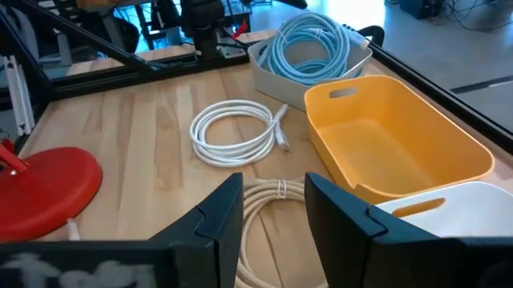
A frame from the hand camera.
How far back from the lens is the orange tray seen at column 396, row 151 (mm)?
roughly 373 mm
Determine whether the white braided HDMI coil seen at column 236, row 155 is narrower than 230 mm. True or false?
true
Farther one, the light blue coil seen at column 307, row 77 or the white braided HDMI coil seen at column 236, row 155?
the light blue coil
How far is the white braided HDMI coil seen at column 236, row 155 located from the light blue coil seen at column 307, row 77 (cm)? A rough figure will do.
roughly 19 cm
